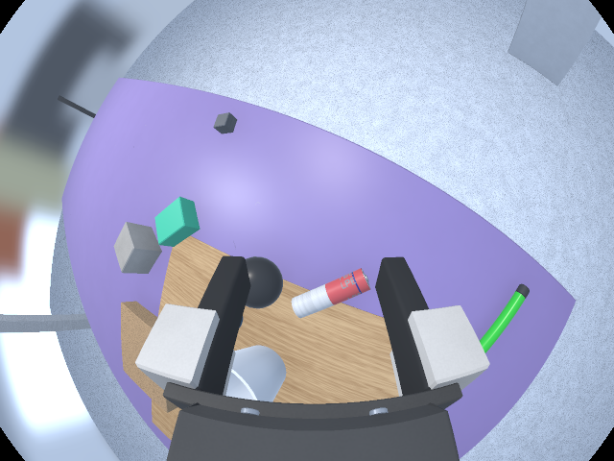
Give an estimate of the distance between the ball at pixel (263, 282) and the block at pixel (177, 222).
Options: 147 mm | 76 mm
147 mm
Compute the depth of the ball at pixel (263, 282) in camera coordinates.
Options: 184 mm | 338 mm
184 mm
Depth reading at the block at pixel (177, 222)?
Options: 418 mm | 245 mm
245 mm
How far is the point at (139, 100) from me, looking through this camera?
Options: 778 mm | 427 mm | 234 mm
427 mm
What's the distance to the marker at pixel (505, 317) from the camera position?
Options: 141 mm | 77 mm
141 mm
What is the distance between the camera and the box at pixel (132, 343)?
Options: 892 mm | 248 mm | 131 mm | 470 mm
248 mm
Camera distance of the point at (523, 240)?
Options: 1318 mm | 613 mm
613 mm
